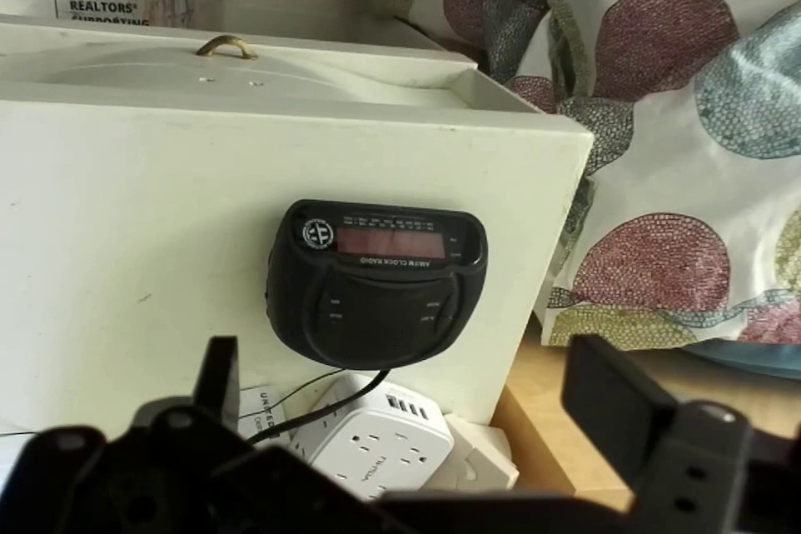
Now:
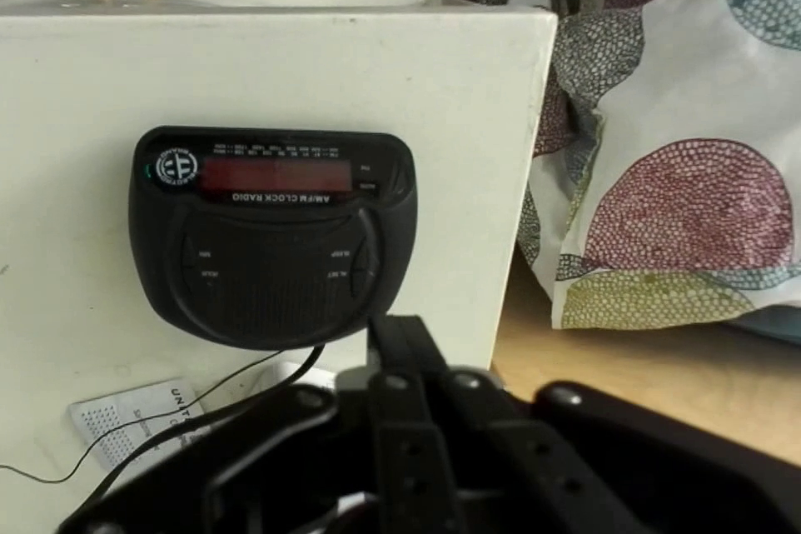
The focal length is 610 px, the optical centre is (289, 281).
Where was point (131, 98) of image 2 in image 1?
[278, 175]
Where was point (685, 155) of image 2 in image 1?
[658, 224]
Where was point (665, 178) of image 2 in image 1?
[641, 239]
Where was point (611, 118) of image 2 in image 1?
[602, 186]
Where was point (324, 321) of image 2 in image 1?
[409, 351]
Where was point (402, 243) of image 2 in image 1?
[474, 296]
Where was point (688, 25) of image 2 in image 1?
[668, 125]
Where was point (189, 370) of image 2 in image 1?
[277, 378]
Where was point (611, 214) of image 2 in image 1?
[597, 261]
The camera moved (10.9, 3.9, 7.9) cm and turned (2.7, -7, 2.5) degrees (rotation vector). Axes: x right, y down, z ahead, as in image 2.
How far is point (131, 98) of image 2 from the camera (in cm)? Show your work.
Match in image 1: (278, 175)
Lens distortion: small
Without the rotation = (278, 175) rotated by (-2.7, 7, -2.5) degrees = (349, 203)
Parallax in x = 349 − 131 = 218 px
Pixels from centre = 349 − 289 = 60 px
Depth = (focal length × move right − pixels from centre × move ahead) / parallax = (610 × 10.9 − 60 × 7.9) / 218 = (6649 − 474) / 218 = 6175 / 218 = 28.3 cm
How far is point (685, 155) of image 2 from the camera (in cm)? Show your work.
Match in image 1: (658, 224)
Lens distortion: small
Without the rotation = (658, 224) rotated by (-2.7, 7, -2.5) degrees = (764, 230)
Parallax in x = 764 − 685 = 79 px
Pixels from centre = 764 − 289 = 475 px
Depth = (focal length × move right − pixels from centre × move ahead) / parallax = (610 × 10.9 − 475 × 7.9) / 79 = (6649 − 3752.5) / 79 = 2896.5 / 79 = 36.7 cm
